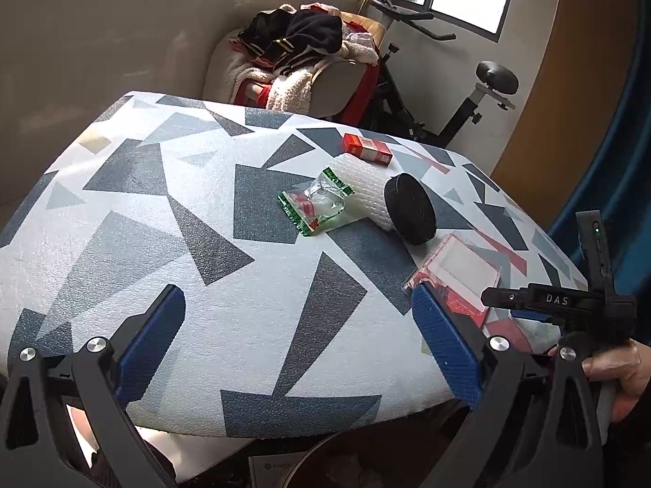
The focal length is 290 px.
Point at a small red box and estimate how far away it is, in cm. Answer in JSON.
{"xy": [368, 149], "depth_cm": 50.1}
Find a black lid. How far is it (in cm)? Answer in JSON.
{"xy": [409, 208], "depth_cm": 31.9}
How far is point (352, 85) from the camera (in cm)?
102.8
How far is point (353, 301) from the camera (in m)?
0.249
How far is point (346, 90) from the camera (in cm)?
102.5
